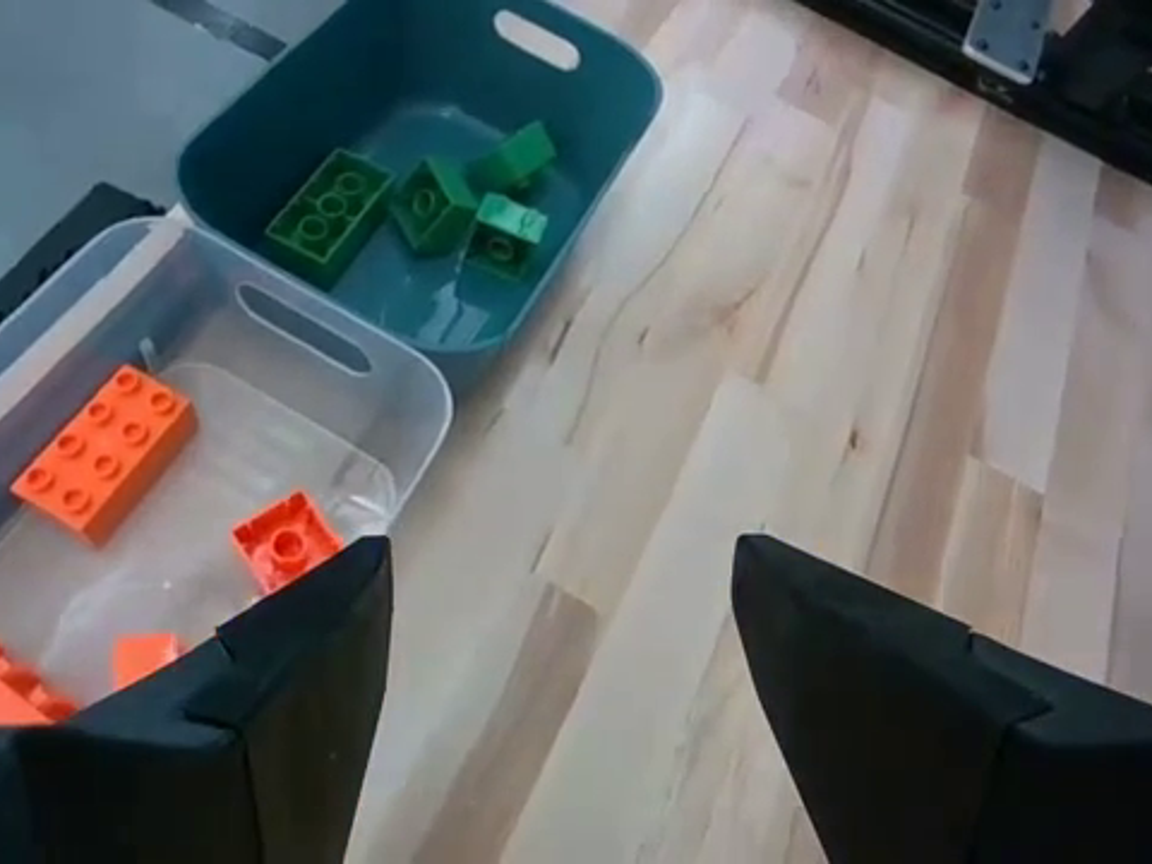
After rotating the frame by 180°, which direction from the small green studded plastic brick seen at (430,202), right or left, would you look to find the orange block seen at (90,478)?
right
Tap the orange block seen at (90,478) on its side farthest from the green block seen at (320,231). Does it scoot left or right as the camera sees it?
right
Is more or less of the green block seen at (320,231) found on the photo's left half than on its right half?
more
